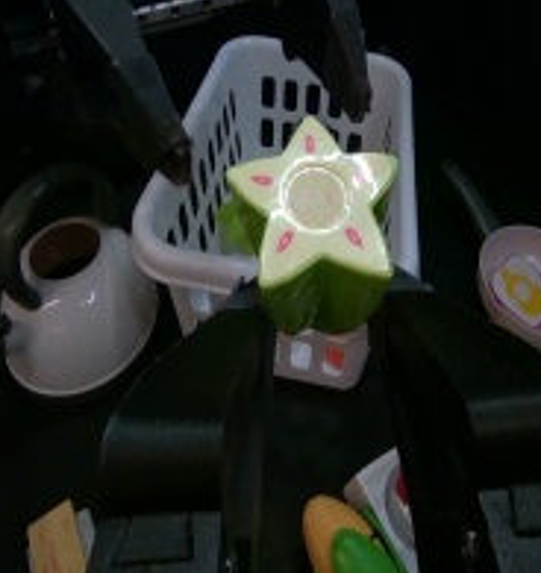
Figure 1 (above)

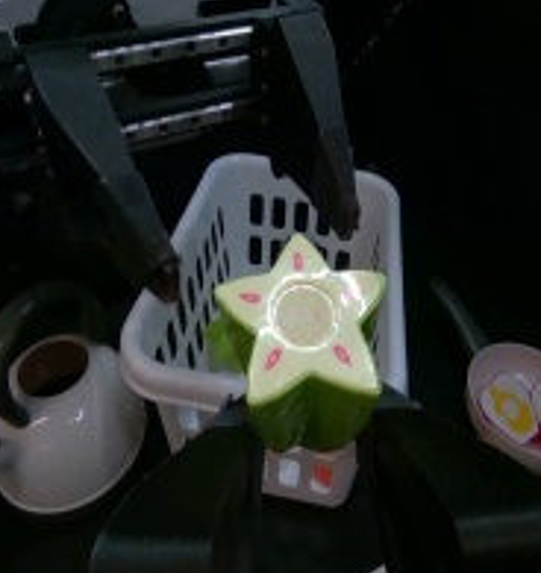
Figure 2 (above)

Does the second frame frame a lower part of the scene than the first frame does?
no
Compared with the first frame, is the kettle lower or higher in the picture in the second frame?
lower
